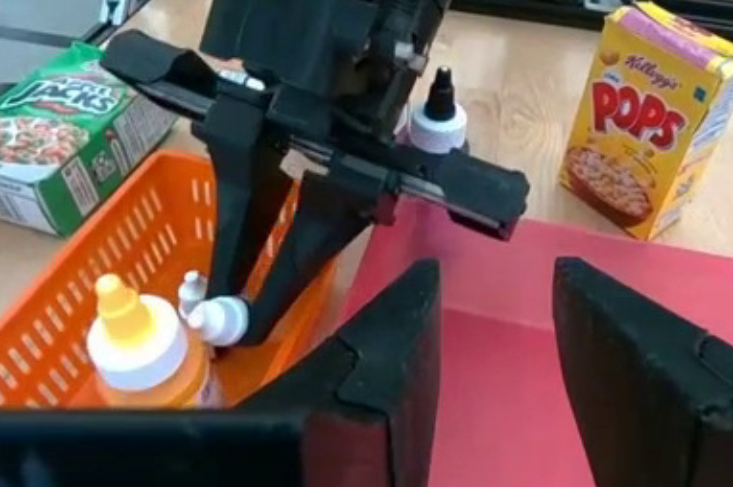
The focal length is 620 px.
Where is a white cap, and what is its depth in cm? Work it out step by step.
Pixel: (221, 315)
Opposite edges: (218, 298), (218, 346)
Span in the image = 346 - 298 = 48 px
True span ≈ 1.8 cm
Depth = focal length · true span / span in the image = 620 · 1.8 / 48 = 23.2 cm
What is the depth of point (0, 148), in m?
0.331
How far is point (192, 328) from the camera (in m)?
0.213
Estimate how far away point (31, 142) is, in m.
0.337
